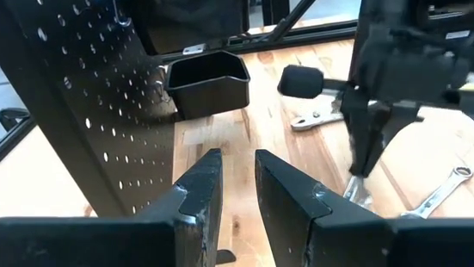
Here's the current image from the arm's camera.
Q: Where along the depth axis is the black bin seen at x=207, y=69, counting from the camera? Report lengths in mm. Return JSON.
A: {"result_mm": 423}
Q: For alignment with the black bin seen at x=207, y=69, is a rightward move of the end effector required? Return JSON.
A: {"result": false}
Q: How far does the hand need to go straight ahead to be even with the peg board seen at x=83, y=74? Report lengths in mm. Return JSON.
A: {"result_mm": 65}
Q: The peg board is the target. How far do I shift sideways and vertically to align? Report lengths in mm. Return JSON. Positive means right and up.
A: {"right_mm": -89, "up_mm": 21}
